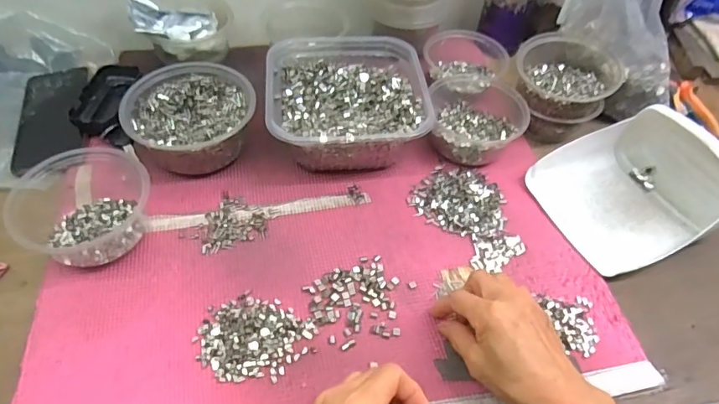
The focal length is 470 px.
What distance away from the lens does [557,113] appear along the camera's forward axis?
21.62 inches

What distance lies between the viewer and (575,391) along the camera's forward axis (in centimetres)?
32.6

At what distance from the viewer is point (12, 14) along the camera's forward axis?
0.584m

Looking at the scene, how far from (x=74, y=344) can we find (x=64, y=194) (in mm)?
174

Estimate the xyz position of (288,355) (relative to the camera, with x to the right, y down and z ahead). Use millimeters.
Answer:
(-60, 130, 401)

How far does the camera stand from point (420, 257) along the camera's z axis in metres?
0.470

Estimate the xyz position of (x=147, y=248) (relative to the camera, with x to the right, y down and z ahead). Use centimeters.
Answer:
(-20.5, 4.5, 45.9)

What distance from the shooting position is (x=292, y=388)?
0.386 metres

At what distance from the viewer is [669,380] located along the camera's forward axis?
41.5cm

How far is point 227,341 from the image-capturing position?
15.77 inches

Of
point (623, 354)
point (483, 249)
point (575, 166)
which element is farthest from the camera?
point (575, 166)

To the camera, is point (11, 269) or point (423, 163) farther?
point (423, 163)

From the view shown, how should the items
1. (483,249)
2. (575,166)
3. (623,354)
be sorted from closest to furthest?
(623,354), (483,249), (575,166)

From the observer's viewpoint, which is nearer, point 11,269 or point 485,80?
point 11,269

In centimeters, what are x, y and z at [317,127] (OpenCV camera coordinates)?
(-4.4, -7.7, 49.1)

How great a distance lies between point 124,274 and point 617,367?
448 mm

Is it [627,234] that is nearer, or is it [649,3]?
[627,234]

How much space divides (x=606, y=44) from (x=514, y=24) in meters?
0.131

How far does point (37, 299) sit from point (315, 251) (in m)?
0.252

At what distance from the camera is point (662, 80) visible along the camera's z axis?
58.4cm

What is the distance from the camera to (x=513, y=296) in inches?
14.31

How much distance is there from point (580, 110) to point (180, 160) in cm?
44.6

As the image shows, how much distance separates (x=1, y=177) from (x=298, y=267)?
35.6 centimetres
